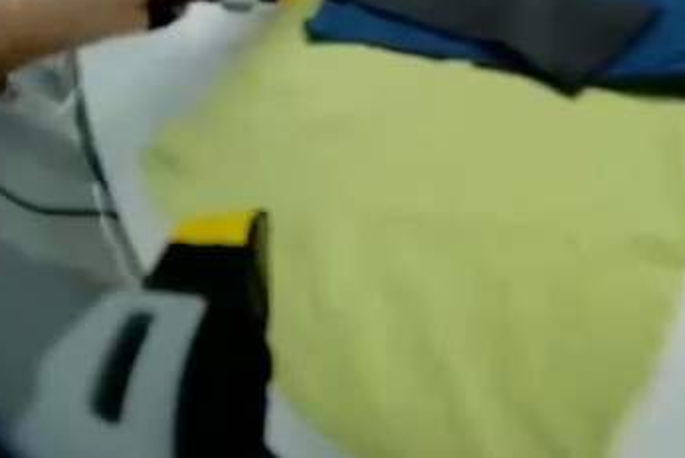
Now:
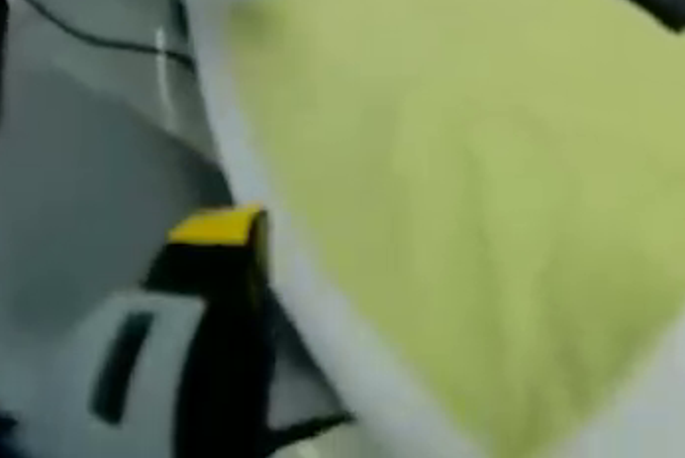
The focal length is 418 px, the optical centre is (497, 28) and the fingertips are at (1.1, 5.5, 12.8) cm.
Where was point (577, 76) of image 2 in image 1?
[481, 170]
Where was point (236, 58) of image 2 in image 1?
[158, 204]
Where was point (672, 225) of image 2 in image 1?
[608, 299]
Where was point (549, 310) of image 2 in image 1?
[511, 406]
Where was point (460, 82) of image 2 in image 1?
[369, 199]
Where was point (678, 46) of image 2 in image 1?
[578, 110]
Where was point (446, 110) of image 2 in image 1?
[362, 230]
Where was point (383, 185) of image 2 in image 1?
[320, 314]
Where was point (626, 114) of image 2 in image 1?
[538, 197]
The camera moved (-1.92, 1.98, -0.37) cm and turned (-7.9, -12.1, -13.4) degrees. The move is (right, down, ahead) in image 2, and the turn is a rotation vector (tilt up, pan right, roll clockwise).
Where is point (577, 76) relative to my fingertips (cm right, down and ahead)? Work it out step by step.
Same point in image 1: (481, 170)
Lens distortion: too large to triangulate
Depth ≈ 20.9 cm
Right of the camera = (x - centre x) × depth / focal length = (577 - 497) × 20.9 / 418 = 4.0 cm
Down from the camera = (y - centre y) × depth / focal length = (76 - 28) × 20.9 / 418 = 2.4 cm
From the fingertips = (right, down, depth) - fingertips = (4.0, 2.4, 20.9) - (1.1, 5.5, 12.8) = (2.9, -3.1, 8.1) cm
Between the fingers? no
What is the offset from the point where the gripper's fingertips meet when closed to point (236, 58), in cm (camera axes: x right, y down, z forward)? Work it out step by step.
Same point in image 1: (158, 204)
Lens distortion: too large to triangulate
Depth ≈ 26.3 cm
Right of the camera ≈ -19.2 cm
Down from the camera ≈ 2.2 cm
From the fingertips = (right, down, depth) - fingertips = (-19.2, 2.2, 26.3) - (1.1, 5.5, 12.8) = (-20.3, -3.3, 13.5) cm
Between the fingers? no
